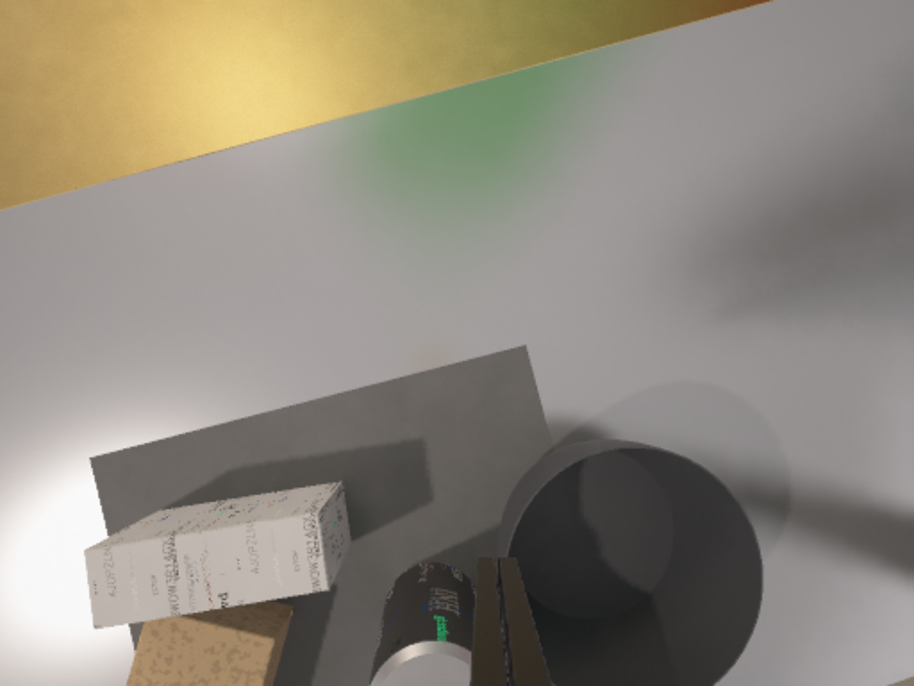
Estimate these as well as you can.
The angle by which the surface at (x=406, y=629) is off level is 90 degrees.
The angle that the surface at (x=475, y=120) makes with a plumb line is 90 degrees.
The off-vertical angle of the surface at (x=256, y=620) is 0 degrees.
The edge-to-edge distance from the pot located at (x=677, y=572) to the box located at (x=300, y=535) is 0.10 meters.
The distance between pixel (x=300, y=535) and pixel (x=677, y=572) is 0.26 meters.
